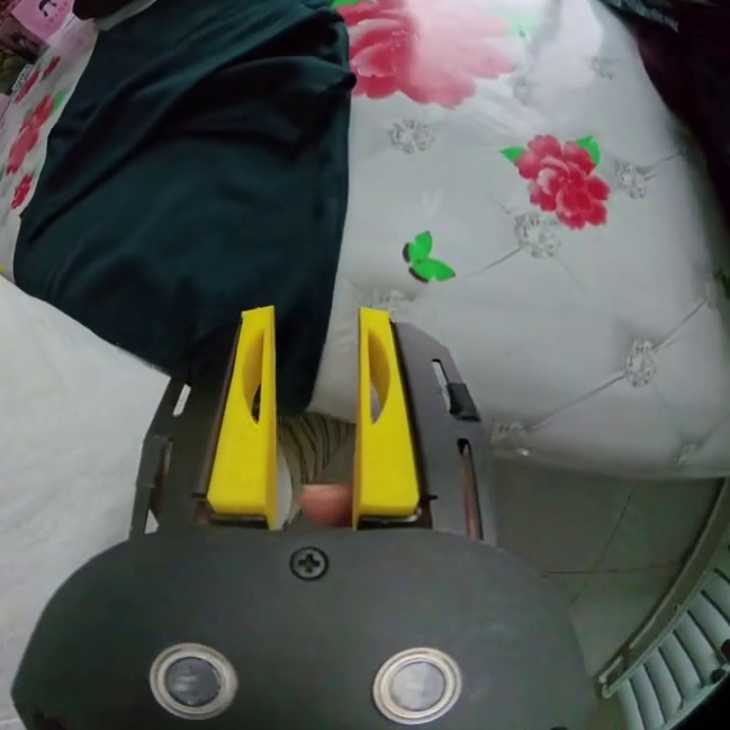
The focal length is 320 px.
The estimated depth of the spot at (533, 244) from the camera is 24 cm.
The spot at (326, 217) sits 26 cm from the camera.
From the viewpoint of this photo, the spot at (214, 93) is 25 cm away.
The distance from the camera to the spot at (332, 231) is 26 cm.
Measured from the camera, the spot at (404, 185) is 26 cm away.
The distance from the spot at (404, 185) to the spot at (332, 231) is 8 cm.
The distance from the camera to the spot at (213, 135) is 27 cm.
